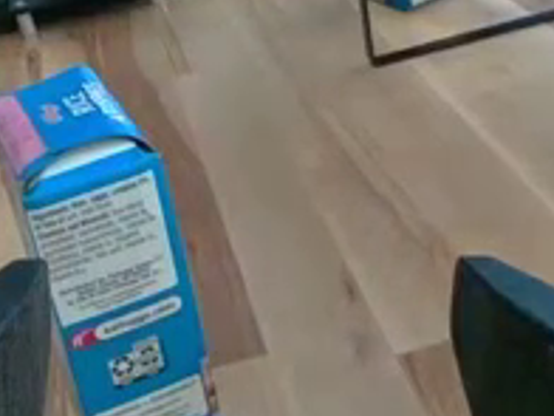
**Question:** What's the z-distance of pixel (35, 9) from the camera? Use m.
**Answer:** ~0.719 meters

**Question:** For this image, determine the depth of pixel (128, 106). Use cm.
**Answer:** ~57.1 centimeters

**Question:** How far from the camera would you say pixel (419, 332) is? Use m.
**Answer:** ~0.358 meters

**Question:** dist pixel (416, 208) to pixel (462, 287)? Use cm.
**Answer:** ~32.1 centimeters

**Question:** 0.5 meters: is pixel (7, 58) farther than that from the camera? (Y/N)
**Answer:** Y

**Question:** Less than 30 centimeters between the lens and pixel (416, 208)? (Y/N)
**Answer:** N

